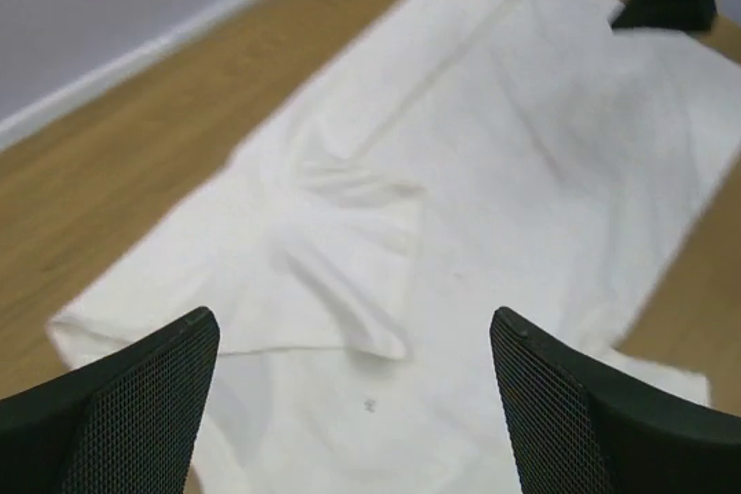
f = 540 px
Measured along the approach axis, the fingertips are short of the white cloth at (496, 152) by 336 millimeters.
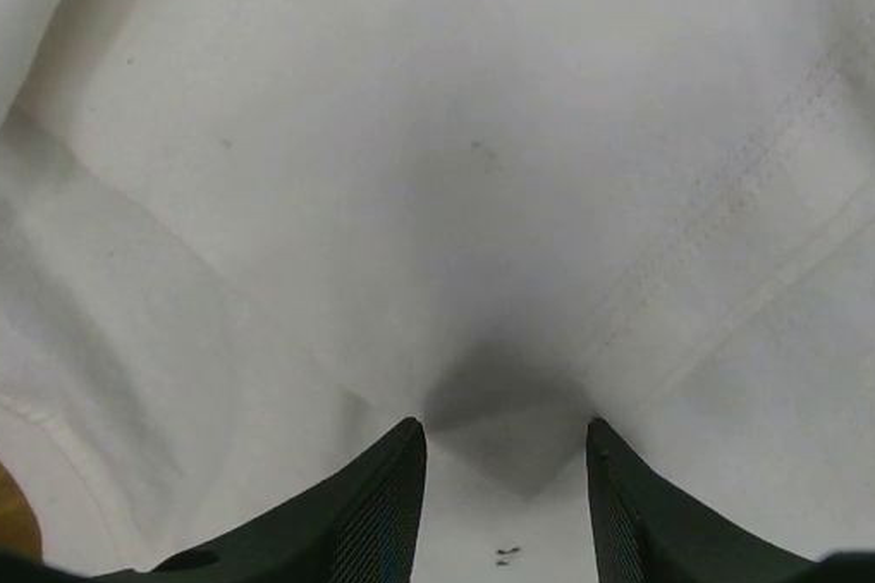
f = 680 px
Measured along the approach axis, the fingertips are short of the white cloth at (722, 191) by 22 millimeters.
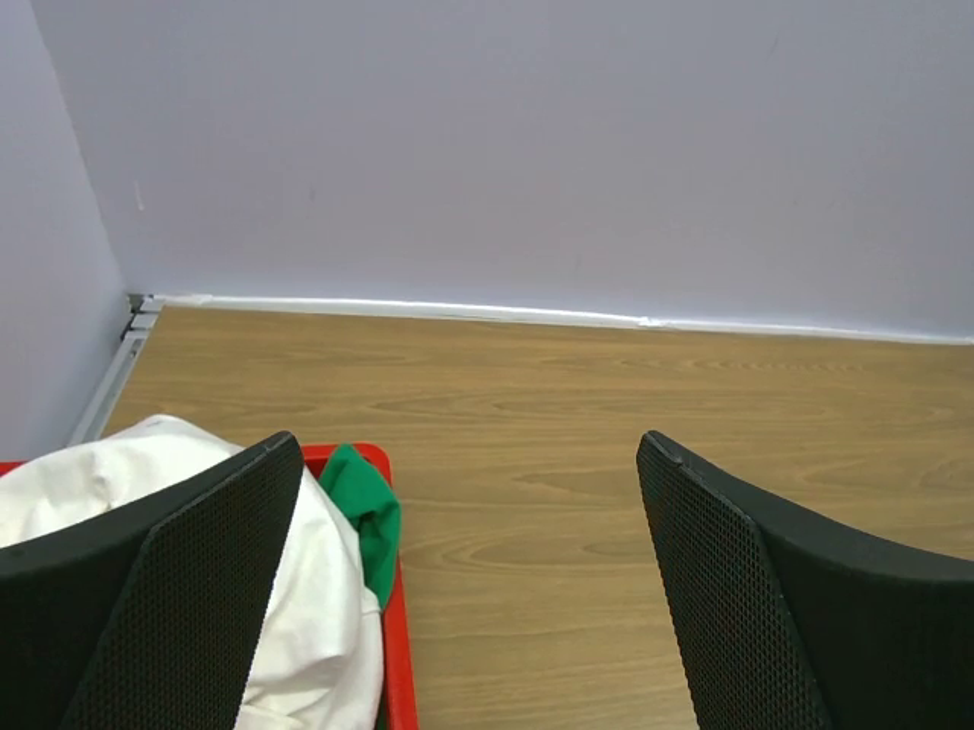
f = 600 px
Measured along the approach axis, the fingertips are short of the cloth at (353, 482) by 100 millimeters.
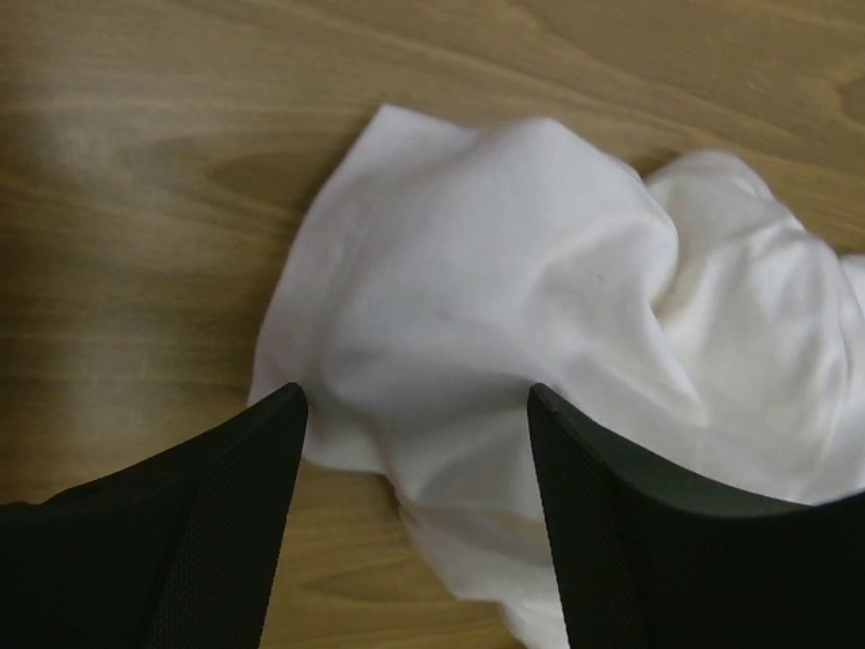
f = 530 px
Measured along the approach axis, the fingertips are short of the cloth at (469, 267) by 22 millimeters.
